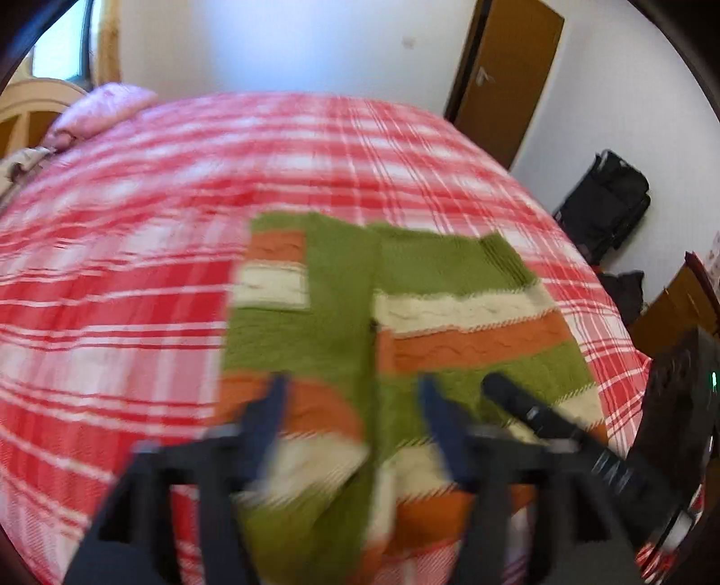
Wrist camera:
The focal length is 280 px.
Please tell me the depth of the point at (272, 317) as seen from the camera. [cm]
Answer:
18.5 cm
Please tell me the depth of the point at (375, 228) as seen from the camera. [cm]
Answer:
28.6 cm
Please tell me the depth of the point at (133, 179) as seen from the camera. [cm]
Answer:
32.3 cm
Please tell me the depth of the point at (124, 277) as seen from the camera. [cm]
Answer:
20.4 cm
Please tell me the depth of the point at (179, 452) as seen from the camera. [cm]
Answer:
6.4 cm
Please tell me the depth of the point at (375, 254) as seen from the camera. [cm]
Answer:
25.4 cm
